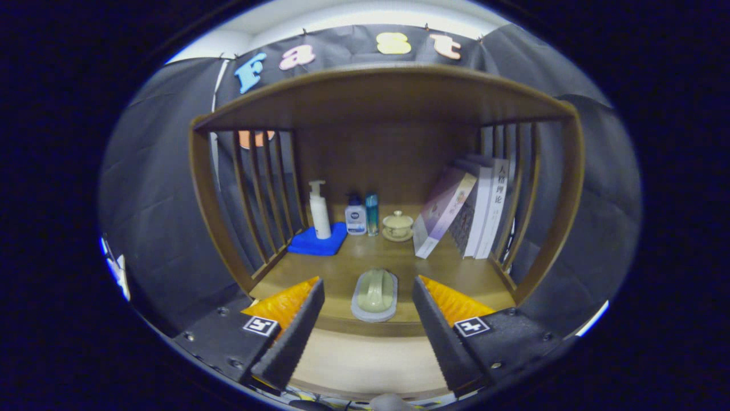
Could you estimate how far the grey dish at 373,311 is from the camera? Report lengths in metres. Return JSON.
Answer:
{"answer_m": 0.237}
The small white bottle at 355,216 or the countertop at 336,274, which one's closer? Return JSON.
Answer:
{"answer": "countertop"}
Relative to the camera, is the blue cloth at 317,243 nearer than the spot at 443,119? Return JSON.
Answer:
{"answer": false}
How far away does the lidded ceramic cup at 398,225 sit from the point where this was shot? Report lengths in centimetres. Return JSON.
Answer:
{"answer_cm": 46.6}
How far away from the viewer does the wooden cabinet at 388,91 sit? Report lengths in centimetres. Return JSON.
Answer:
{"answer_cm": 19.4}
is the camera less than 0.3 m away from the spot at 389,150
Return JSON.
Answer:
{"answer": false}
